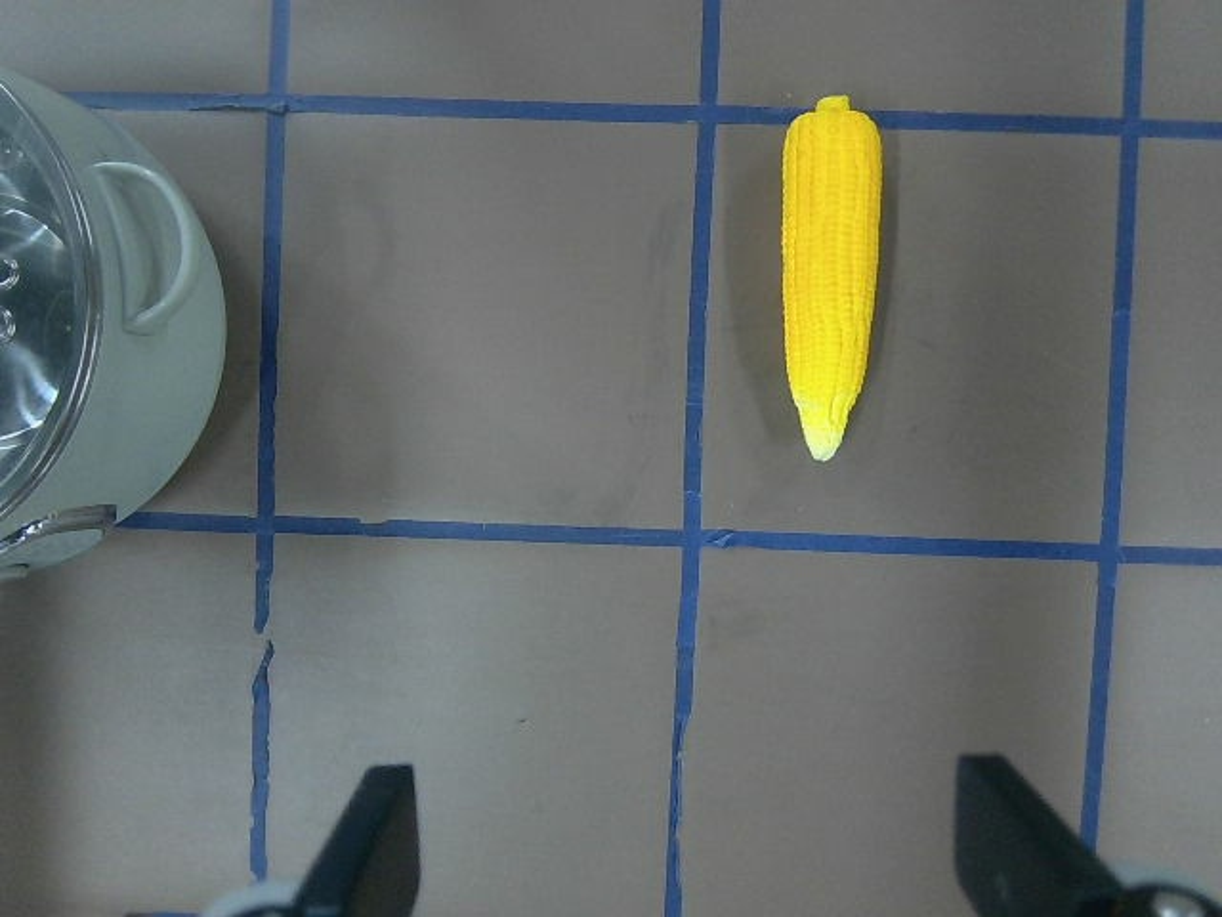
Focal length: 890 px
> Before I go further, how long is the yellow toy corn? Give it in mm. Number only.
186
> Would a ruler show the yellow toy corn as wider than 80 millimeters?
no
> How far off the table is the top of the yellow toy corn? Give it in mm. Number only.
45
